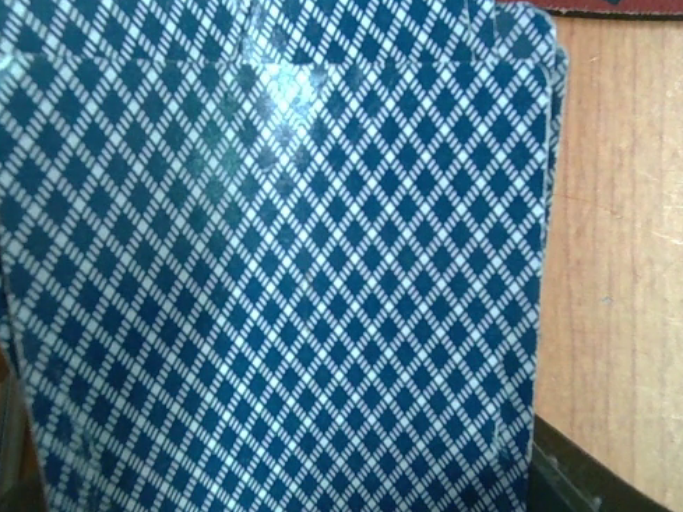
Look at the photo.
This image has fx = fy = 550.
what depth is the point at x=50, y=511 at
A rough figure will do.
2 inches

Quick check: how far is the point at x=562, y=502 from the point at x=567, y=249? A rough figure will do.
2 inches

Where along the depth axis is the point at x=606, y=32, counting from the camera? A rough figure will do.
5 inches

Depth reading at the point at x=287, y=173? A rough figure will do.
2 inches

